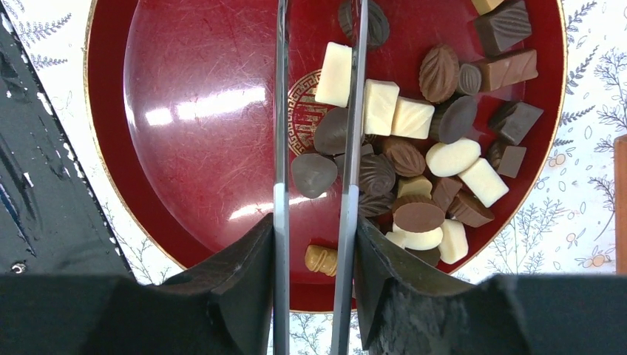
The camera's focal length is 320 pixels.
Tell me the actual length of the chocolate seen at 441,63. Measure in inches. 1.4 inches
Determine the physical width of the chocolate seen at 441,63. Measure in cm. 2.3 centimetres
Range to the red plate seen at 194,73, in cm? 21.0 centimetres
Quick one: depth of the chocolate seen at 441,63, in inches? 7.7 inches
